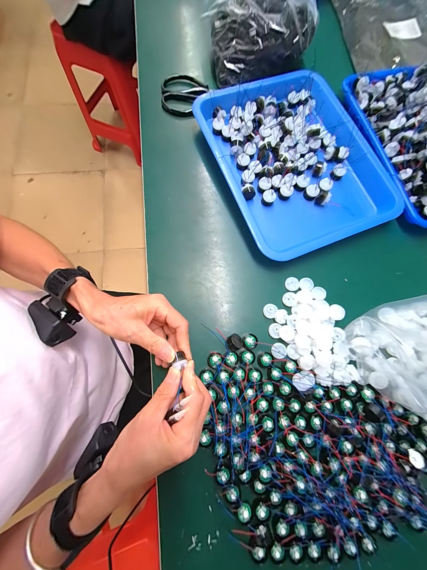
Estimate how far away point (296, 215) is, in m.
0.330
